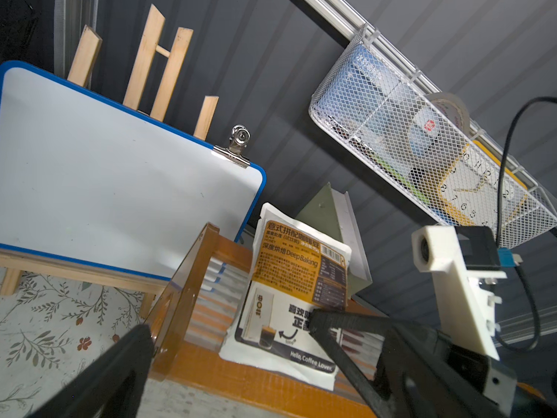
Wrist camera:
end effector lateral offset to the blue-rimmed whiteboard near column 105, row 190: Left 19.6cm.
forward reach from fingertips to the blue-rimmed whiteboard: 21.2cm.
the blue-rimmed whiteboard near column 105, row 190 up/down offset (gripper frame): Down 4.5cm.
